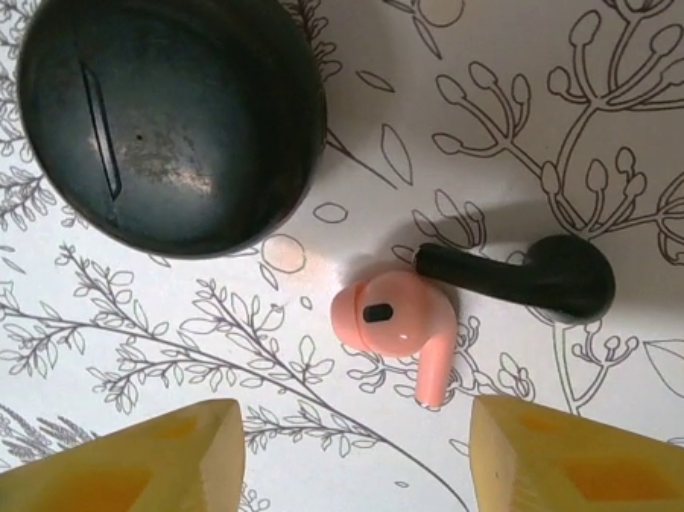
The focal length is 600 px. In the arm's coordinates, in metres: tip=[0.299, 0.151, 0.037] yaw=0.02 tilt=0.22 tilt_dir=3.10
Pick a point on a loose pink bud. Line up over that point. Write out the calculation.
Loose pink bud: at (394, 318)
Where the gripper would land: (374, 360)
Error right in the image ~ 0.004 m
Error up in the image ~ 0.009 m
Image right, in the arm's axes = (cos(yaw), sin(yaw)) = (cos(0.02), sin(0.02)) = (1.000, 0.020)
Image up, in the arm's axes = (-sin(yaw), cos(yaw)) = (-0.020, 1.000)
Move = error right * image right + error up * image up = 0.004 * (1.000, 0.020) + 0.009 * (-0.020, 1.000) = (0.004, 0.009) m
Goal = tip + move = (0.299, 0.151) + (0.004, 0.009) = (0.303, 0.160) m
Distance to move = sqrt(0.004**2 + 0.009**2) = 0.010 m
Lined up before moving (within 0.02 m)? 0.010 < 0.02, so yes
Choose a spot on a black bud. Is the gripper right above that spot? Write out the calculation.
Black bud: at (528, 275)
Where the gripper would land: (374, 360)
Error right in the image ~ 0.025 m
Error up in the image ~ 0.018 m
Image right, in the arm's axes = (cos(yaw), sin(yaw)) = (cos(0.02), sin(0.02)) = (1.000, 0.020)
Image up, in the arm's axes = (-sin(yaw), cos(yaw)) = (-0.020, 1.000)
Move = error right * image right + error up * image up = 0.025 * (1.000, 0.020) + 0.018 * (-0.020, 1.000) = (0.025, 0.018) m
Goal = tip + move = (0.299, 0.151) + (0.025, 0.018) = (0.324, 0.169) m
Distance to move = sqrt(0.025**2 + 0.018**2) = 0.031 m
Lined up (within 0.02 m)? 0.031 >= 0.02, so no
